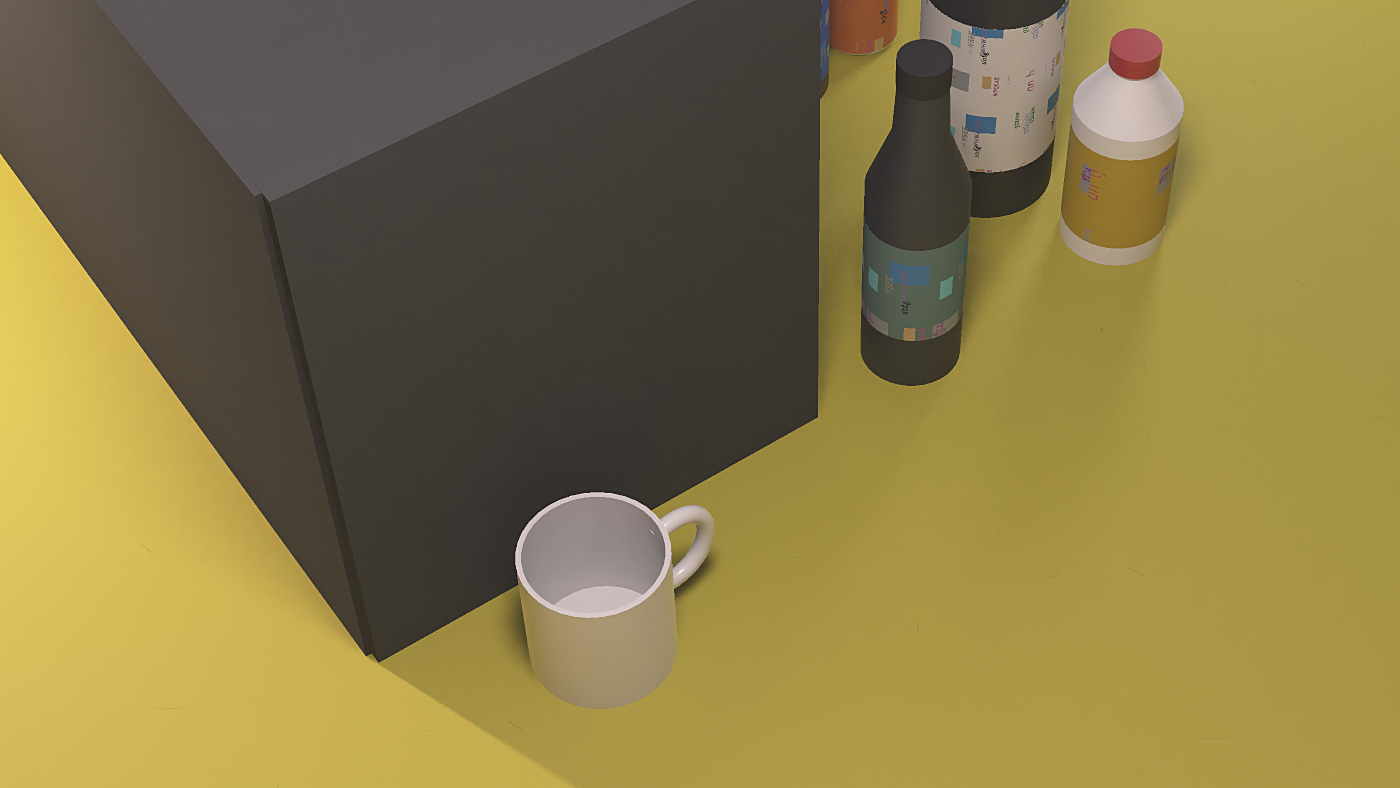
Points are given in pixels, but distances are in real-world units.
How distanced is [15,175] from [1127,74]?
71.8 centimetres

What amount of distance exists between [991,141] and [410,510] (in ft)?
1.480

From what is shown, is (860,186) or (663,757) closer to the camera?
(663,757)

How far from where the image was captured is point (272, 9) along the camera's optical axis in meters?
1.131

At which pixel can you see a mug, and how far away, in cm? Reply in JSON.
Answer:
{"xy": [603, 574], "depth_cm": 133.1}

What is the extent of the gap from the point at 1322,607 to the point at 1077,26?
0.492 meters

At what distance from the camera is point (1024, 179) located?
1503 millimetres

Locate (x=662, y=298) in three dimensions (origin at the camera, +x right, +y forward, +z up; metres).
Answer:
(-0.020, 1.256, 0.050)

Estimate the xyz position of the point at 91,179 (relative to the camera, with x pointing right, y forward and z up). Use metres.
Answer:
(-0.342, 1.356, 0.121)

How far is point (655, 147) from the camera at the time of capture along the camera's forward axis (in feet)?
3.857

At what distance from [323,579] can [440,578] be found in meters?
0.069

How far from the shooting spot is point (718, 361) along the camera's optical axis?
1323 mm

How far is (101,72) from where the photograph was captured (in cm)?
120.1

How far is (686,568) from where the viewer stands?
131.8cm

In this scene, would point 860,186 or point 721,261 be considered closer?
point 721,261

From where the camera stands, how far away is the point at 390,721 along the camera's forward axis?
1.290 m

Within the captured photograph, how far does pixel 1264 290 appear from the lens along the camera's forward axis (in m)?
1.473

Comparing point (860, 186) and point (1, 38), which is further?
point (860, 186)
